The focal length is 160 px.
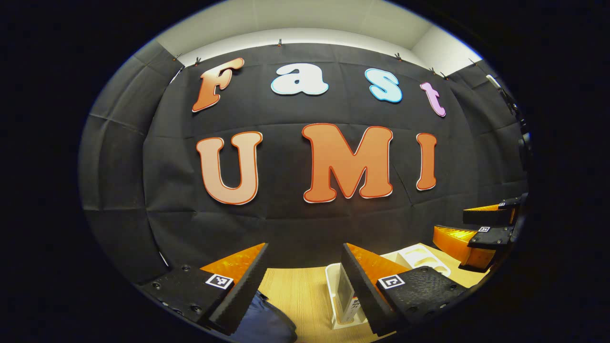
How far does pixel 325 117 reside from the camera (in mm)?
526

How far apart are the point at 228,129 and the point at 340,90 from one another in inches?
19.37

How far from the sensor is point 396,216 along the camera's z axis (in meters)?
0.58

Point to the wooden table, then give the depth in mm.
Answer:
(299, 290), 452 mm

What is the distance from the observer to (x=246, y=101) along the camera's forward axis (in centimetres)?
52.2

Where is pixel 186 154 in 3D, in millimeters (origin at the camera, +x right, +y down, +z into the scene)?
(-544, -113, 547)

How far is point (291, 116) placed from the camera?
1.721ft

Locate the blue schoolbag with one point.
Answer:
[264,323]

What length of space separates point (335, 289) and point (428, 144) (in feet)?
2.67

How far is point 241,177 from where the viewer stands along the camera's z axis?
55.0 cm

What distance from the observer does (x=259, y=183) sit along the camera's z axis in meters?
0.55

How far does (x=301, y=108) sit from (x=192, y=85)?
0.66 metres

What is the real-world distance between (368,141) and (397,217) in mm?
413

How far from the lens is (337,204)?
56.4 cm

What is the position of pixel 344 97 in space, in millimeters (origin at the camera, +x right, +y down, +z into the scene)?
(164, -354, 524)

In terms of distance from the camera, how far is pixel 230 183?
1.829 ft
